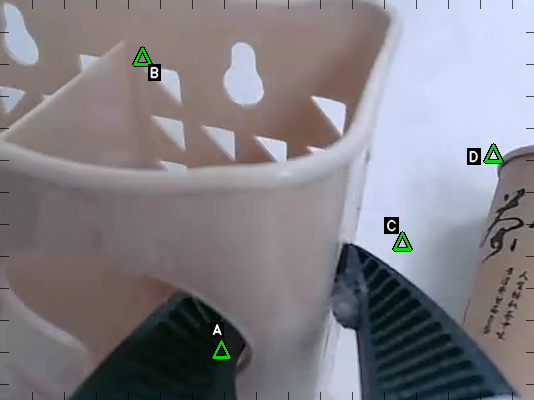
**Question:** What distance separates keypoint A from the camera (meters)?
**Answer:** Its depth is about 0.100 metres.

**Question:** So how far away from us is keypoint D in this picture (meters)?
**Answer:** That's 0.273 metres.

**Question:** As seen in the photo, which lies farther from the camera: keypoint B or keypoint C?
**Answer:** Keypoint C, by depth.

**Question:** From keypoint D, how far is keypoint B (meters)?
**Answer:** It comes to 0.180 metres.

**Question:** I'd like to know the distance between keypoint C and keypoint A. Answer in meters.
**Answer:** Somewhere around 0.177 metres.

